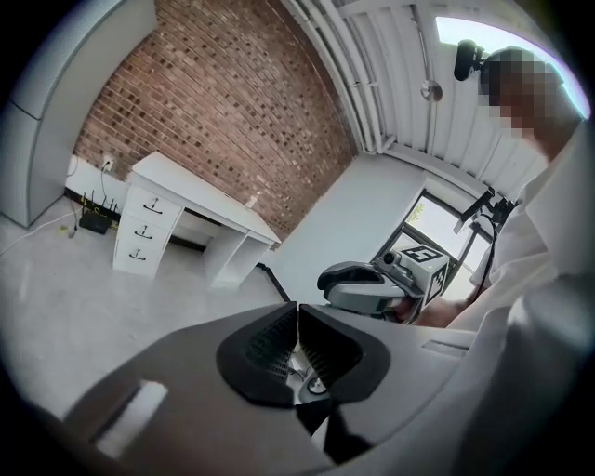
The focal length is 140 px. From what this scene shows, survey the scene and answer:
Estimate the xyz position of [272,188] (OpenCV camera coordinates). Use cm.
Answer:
(-29.0, -58.7, 161.6)

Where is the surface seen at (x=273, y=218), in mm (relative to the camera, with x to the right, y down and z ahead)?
(-322, -254, 1914)

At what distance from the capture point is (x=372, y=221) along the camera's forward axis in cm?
168.8

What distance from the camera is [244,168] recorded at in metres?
1.289

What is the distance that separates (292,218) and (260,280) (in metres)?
1.043

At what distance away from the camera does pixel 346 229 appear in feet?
6.071

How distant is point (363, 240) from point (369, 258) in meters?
0.246

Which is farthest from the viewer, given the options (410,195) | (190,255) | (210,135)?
(410,195)

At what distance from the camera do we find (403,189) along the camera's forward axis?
5.087ft

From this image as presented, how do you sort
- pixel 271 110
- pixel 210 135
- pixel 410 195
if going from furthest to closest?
pixel 410 195
pixel 271 110
pixel 210 135

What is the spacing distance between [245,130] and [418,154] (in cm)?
218.1

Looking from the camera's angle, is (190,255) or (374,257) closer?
(190,255)

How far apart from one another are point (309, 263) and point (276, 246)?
0.639 metres

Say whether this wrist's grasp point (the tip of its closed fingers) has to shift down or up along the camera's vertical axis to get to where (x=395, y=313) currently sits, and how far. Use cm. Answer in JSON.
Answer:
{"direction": "down", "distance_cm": 6.1}

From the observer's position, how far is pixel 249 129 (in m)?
1.084

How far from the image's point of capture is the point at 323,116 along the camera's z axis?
1364 millimetres

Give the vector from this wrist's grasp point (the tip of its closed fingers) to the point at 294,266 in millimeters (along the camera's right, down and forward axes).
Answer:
(-52, 388, 1987)

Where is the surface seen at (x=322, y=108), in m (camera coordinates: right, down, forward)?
(0.291, -1.506, 1.284)

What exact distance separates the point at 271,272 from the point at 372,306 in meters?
2.241

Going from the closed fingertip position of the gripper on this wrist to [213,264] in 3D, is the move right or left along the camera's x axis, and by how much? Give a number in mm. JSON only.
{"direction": "left", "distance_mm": 833}

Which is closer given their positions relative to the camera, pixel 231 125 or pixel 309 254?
pixel 231 125

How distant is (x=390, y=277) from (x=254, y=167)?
1.520 metres

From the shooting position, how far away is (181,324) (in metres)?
0.712

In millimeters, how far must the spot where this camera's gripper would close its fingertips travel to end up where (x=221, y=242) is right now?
1391

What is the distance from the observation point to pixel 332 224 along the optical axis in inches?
77.55

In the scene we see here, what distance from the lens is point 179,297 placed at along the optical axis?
0.865m

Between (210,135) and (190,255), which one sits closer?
(210,135)
